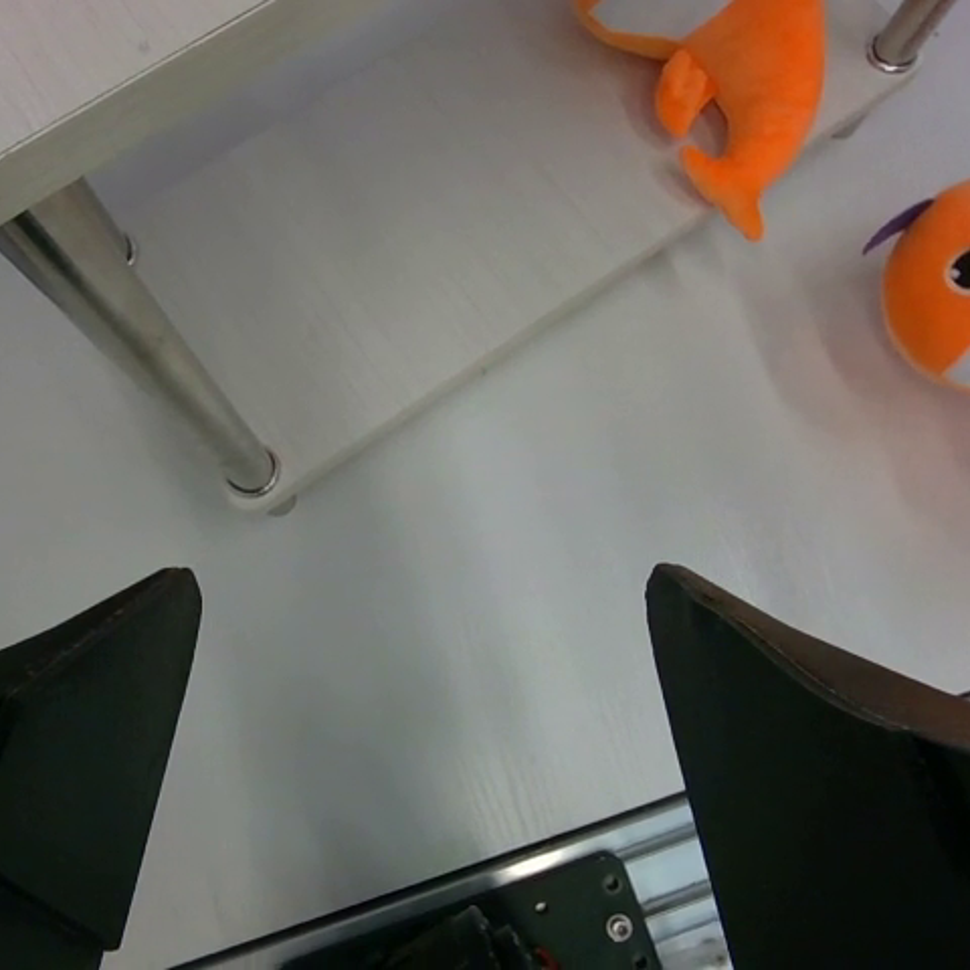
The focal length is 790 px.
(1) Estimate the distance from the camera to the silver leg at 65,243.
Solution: 18.6 cm.
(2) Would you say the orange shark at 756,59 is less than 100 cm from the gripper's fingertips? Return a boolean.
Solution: True
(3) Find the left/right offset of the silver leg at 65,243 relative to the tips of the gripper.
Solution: Left 8.4 cm.
